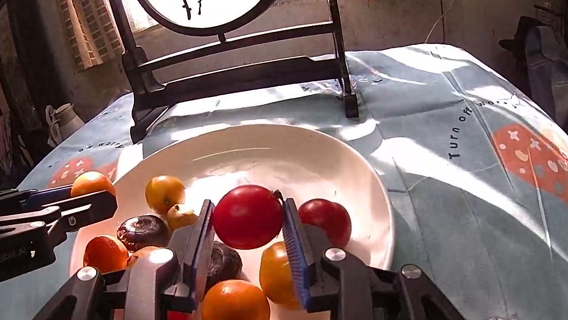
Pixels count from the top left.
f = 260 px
- I need the width of the bright red tomato at (246, 218).
[a] 5.9cm
[b] 3.0cm
- [b] 3.0cm
- How far off is the orange fruit at (235, 307) from the bright red tomato at (246, 218)?
[a] 8.1cm
[b] 5.0cm
[c] 13.0cm
- [b] 5.0cm
